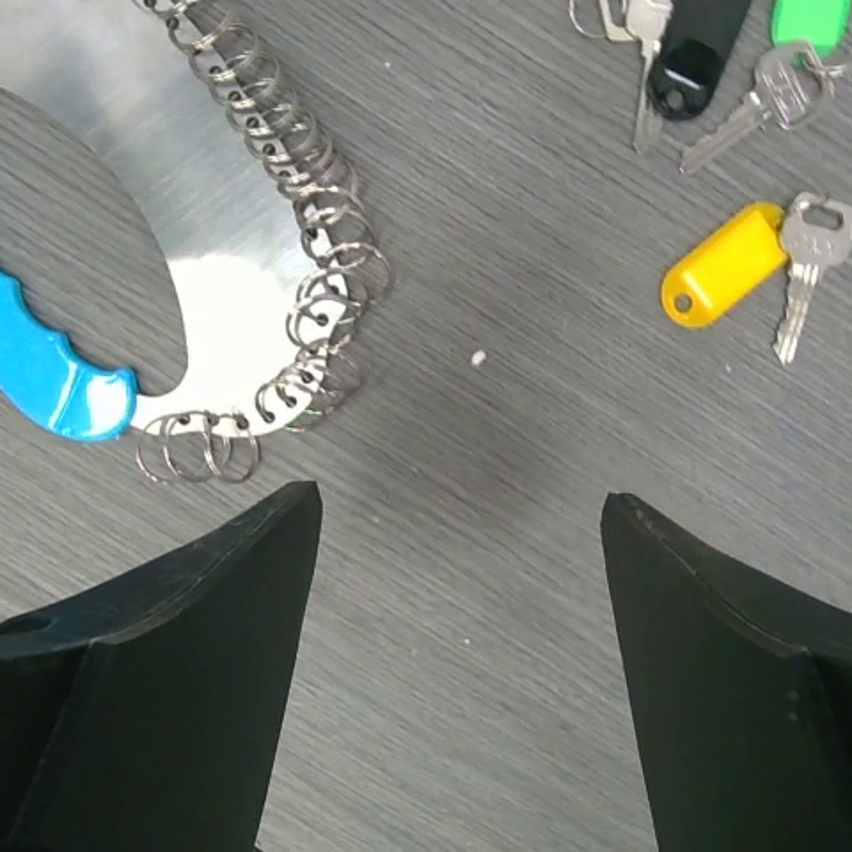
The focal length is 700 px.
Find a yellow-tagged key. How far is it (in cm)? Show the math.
Position in the image: (741, 256)
Edges: (668, 314), (782, 222)
Size in the image = sqrt((782 - 668)^2 + (314 - 222)^2) = 146 px
True size ≈ 4.6 cm
Depth = focal length * true size / size in the image = 700 * 4.6 / 146 = 22.1 cm
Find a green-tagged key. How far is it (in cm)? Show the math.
Position in the image: (824, 25)
Edges: (773, 28), (845, 28)
Size in the image = 845 - 773 = 72 px
True size ≈ 2.2 cm
Depth = focal length * true size / size in the image = 700 * 2.2 / 72 = 21.4 cm
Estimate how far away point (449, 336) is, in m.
0.225
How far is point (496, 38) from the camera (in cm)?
21.4
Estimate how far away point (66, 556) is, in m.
0.233
